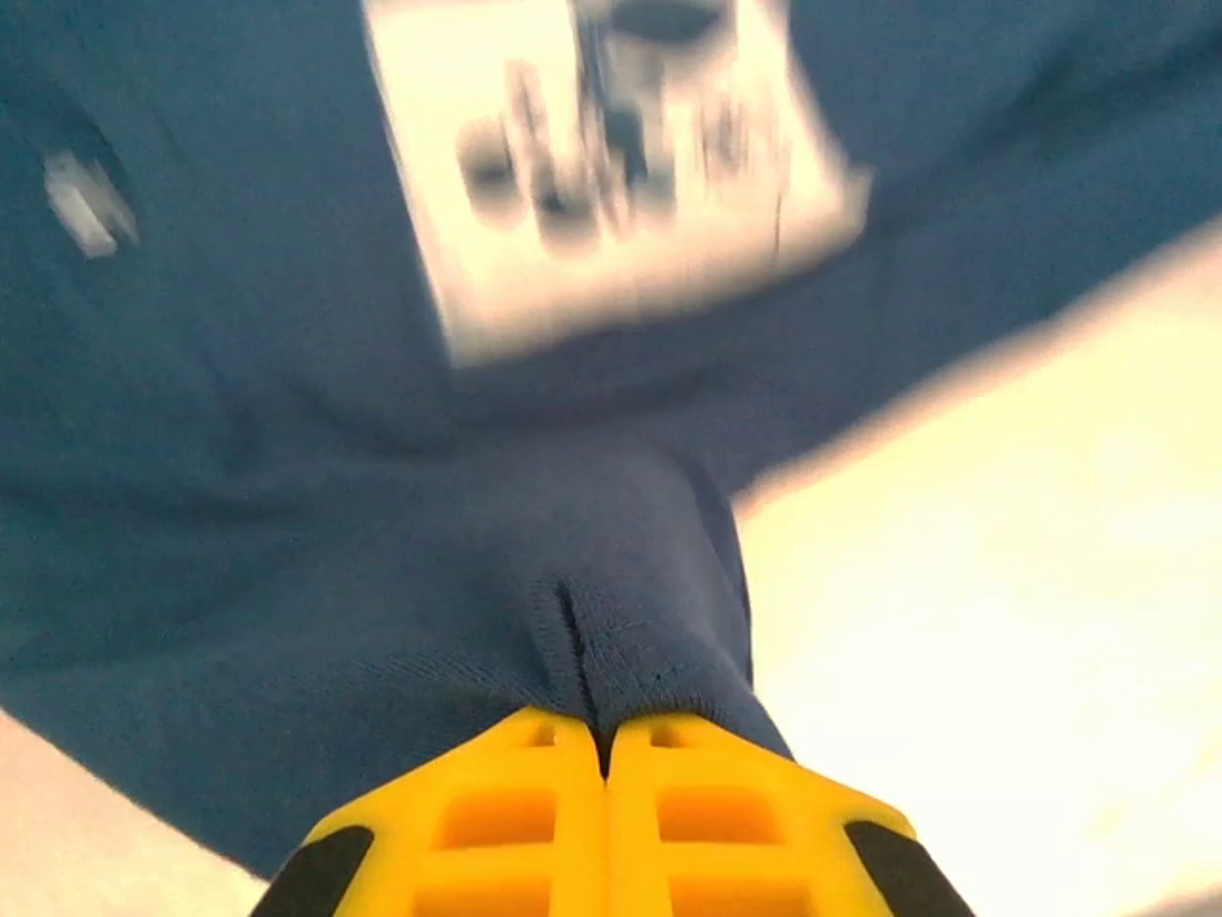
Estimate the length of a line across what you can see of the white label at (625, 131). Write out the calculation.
Actual span ~ 18.4 cm
Opposite edges: (404, 187), (804, 86)
Span in pixels = sqrt((804 - 404)**2 + (187 - 86)**2) = 413 px
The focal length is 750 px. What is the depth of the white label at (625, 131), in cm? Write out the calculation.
Distance from the camera = focal length * actual span / span in pixels = 750 * 18.4 / 413 = 33.4 cm
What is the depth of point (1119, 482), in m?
0.301
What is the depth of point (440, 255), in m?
0.299
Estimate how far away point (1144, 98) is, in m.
0.342
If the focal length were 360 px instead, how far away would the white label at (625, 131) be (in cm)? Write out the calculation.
Distance from the camera = focal length * actual span / span in pixels = 360 * 18.4 / 413 = 16.0 cm
